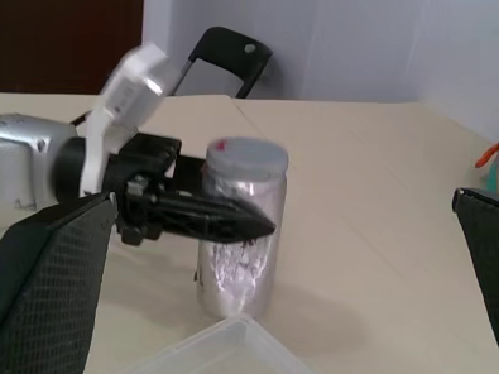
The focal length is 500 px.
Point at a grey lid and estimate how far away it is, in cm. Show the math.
Location: (246, 158)
Edge pixels: (206, 155), (288, 162)
Span in pixels = √((288 − 206)² + (162 − 155)²) = 82 px
Real span ≈ 5.2 cm
Distance from the camera = focal length × real span ÷ span in pixels = 500 × 5.2 ÷ 82 = 31.7 cm
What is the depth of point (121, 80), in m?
0.268
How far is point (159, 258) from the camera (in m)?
0.377
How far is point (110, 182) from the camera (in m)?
0.294
